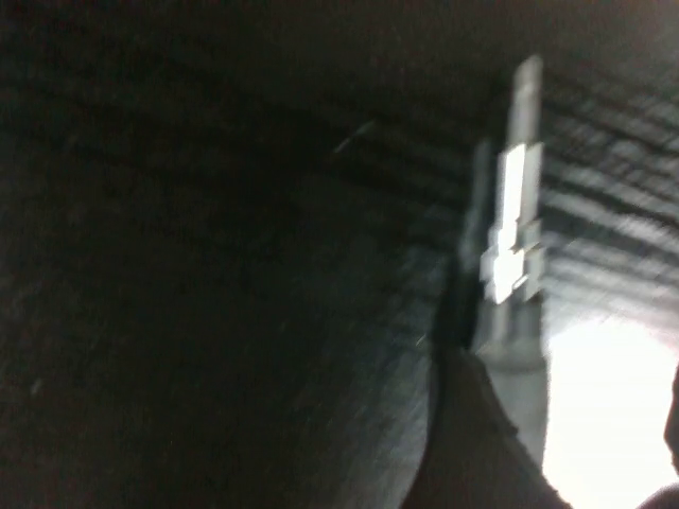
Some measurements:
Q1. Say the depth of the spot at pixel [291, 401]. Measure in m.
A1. approx. 0.157 m

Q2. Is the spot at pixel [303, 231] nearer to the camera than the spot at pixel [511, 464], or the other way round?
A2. the spot at pixel [511, 464]

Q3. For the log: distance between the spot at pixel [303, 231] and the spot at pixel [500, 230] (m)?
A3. approx. 0.046 m

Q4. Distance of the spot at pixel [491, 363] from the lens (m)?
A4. approx. 0.151 m

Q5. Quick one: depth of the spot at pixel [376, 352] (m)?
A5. approx. 0.154 m

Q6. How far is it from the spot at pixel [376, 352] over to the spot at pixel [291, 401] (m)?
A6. approx. 0.024 m

